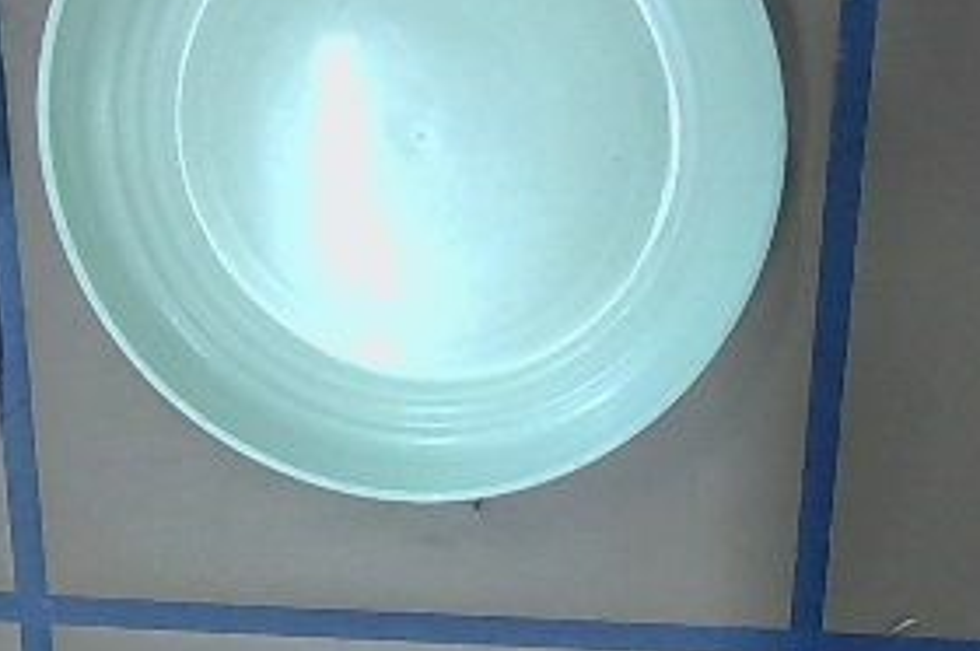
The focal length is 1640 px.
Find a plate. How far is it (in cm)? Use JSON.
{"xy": [414, 82], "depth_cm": 44.2}
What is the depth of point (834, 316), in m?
0.466
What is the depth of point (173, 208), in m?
0.450
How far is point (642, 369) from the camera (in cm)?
45.2
